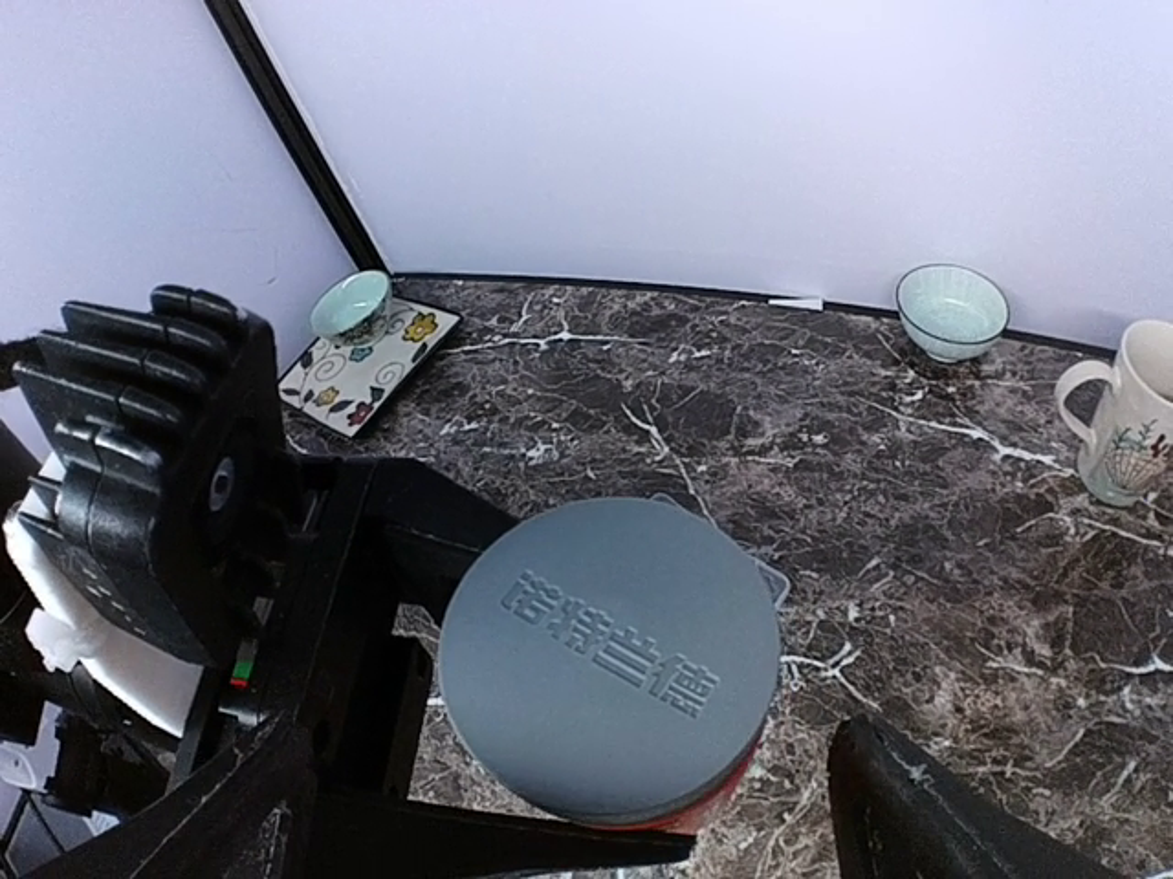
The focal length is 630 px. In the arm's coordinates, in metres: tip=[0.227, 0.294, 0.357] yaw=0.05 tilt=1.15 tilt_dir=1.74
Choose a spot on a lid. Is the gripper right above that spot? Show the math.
Lid: pixel (609, 641)
Where the gripper would land: (571, 759)
Offset right in the image ≈ 0.011 m
Offset up in the image ≈ 0.013 m
Image right, in the arm's axes = (cos(yaw), sin(yaw)) = (cos(0.05), sin(0.05)) = (0.999, 0.050)
Image up, in the arm's axes = (-sin(yaw), cos(yaw)) = (-0.050, 0.999)
Move = offset right · image right + offset up · image up = 0.011 · (0.999, 0.050) + 0.013 · (-0.050, 0.999) = (0.010, 0.014) m
New position = tip + move = (0.227, 0.294) + (0.010, 0.014) = (0.237, 0.308) m
Distance to move = √(0.010² + 0.014²) = 0.017 m
Lined up (within 0.02 m)? 0.017 < 0.02, so yes
